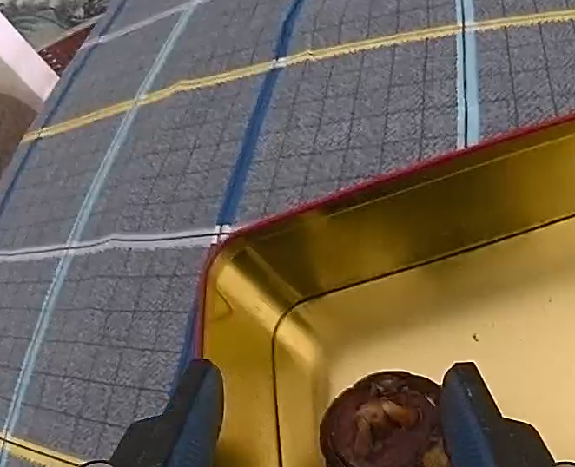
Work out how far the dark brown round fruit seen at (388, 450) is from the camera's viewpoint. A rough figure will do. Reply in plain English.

13cm from the camera.

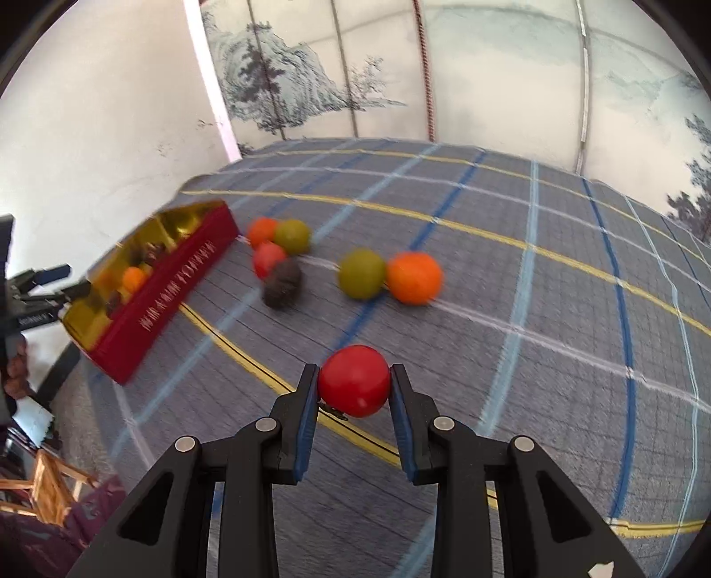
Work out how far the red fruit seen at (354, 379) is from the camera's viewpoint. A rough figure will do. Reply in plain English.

10cm from the camera.

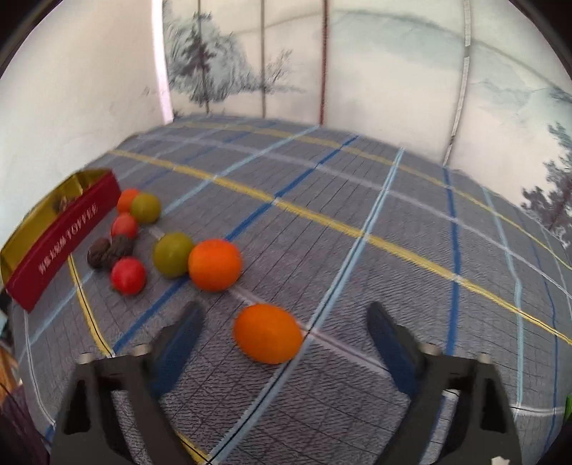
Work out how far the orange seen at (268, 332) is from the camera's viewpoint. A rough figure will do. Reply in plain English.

11cm from the camera.

